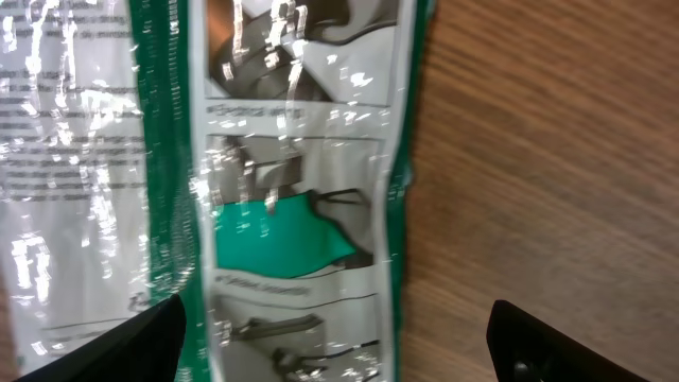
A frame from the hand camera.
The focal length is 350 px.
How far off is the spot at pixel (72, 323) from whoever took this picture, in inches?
4.8 in
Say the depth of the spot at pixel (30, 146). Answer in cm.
10.8 cm
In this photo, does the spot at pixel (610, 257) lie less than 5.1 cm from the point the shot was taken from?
no
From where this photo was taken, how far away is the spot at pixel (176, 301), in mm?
92 mm
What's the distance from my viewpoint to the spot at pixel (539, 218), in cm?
11.1 cm
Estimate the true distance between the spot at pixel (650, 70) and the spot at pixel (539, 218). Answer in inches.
2.1 in
